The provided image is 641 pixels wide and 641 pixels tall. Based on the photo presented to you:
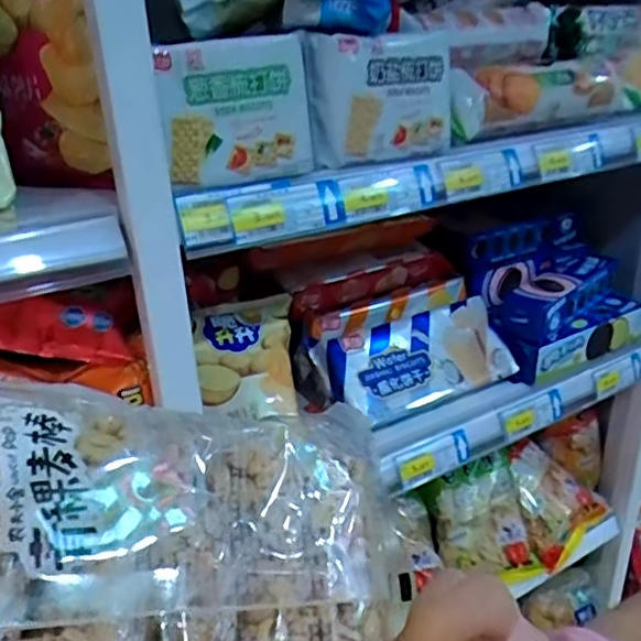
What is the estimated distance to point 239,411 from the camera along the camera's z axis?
592 millimetres

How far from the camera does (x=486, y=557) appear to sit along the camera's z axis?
0.846 m

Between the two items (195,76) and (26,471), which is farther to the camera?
(195,76)

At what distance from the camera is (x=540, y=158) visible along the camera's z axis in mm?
622

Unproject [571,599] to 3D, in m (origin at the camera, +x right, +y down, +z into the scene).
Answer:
(0.384, 0.428, 0.982)

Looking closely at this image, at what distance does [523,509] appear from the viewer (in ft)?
2.982

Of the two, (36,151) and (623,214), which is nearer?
(36,151)

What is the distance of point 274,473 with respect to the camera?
211 mm

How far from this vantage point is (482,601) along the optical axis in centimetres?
21.3

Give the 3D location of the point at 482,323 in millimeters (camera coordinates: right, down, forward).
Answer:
(193, 3, 761)

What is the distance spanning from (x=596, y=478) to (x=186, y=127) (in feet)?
2.866

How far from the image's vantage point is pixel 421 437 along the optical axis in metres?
0.690

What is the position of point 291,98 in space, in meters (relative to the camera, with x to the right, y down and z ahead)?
(-0.022, -0.165, 0.477)

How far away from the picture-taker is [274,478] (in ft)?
0.689

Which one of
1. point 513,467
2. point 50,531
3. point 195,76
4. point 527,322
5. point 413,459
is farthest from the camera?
point 513,467

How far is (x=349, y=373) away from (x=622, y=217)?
44.5cm

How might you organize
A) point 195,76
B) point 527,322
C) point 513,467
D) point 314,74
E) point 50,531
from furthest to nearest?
point 513,467 → point 527,322 → point 314,74 → point 195,76 → point 50,531

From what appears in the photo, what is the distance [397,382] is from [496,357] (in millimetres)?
138

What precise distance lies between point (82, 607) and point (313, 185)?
395mm

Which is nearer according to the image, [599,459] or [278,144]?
[278,144]

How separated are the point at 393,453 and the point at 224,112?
38.7 centimetres

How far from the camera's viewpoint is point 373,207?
20.83 inches

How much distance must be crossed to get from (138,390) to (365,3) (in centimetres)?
34.5
